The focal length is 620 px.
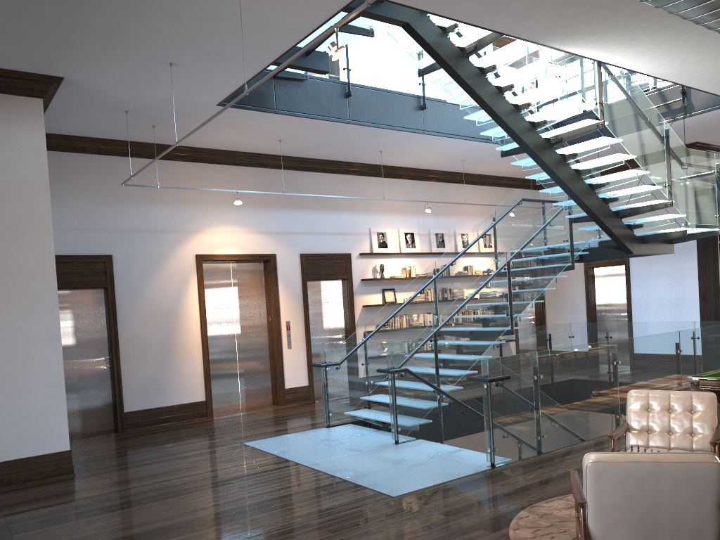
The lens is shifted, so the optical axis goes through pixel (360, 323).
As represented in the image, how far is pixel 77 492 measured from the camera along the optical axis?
20.7ft

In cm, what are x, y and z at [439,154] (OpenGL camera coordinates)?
(148, 313, -1157)

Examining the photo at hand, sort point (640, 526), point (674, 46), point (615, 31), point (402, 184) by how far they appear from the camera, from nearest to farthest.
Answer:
point (640, 526) → point (615, 31) → point (674, 46) → point (402, 184)

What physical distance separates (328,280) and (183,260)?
288 cm

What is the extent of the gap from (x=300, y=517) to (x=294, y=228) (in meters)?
6.98

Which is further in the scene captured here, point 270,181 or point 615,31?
point 270,181

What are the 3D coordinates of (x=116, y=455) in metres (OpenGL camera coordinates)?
(-3.08, -1.68, -7.88)

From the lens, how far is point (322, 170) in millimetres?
11567

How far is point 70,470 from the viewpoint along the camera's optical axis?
6.98 meters

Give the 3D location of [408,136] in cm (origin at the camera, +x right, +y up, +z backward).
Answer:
(80, 305, -1019)

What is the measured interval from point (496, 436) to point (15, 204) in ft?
18.5

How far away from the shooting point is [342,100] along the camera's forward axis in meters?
9.15

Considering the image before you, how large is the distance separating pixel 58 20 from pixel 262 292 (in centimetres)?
612

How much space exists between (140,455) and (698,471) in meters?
6.49

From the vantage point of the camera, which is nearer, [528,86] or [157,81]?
[157,81]

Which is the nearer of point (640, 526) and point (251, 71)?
point (640, 526)

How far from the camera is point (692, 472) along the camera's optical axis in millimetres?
3156

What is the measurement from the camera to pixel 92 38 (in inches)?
233

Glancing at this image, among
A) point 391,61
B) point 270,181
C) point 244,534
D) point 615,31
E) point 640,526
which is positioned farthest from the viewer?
point 270,181

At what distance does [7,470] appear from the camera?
261 inches

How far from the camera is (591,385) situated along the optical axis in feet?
23.7

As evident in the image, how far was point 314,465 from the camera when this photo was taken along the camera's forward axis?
683cm

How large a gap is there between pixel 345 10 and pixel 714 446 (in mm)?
5210
